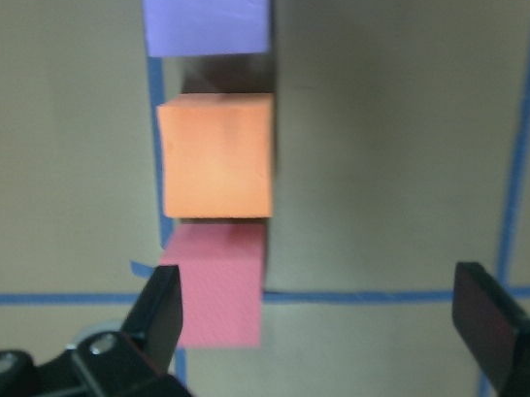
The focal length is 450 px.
how do i move the hand so it points straight at the orange block seen at (x=216, y=135), left/right and up/down
[a] right by 5.0 centimeters and down by 3.5 centimeters
[b] left by 5.0 centimeters and down by 3.5 centimeters
[c] left by 5.0 centimeters and up by 3.5 centimeters
[d] right by 5.0 centimeters and up by 3.5 centimeters
Answer: [c]
Is the orange block seen at (x=216, y=135) beyond where the jaws end up after a 4 centimeters advance along their pointing direction?
[a] No
[b] Yes
Answer: [b]
